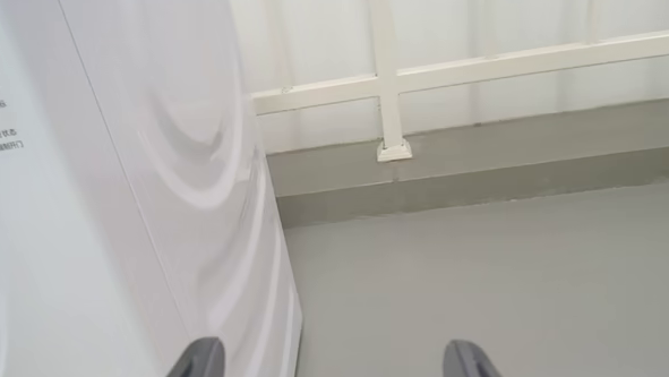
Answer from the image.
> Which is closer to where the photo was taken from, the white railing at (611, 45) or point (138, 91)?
Point (138, 91) is closer.
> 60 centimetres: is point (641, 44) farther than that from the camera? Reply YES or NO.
YES
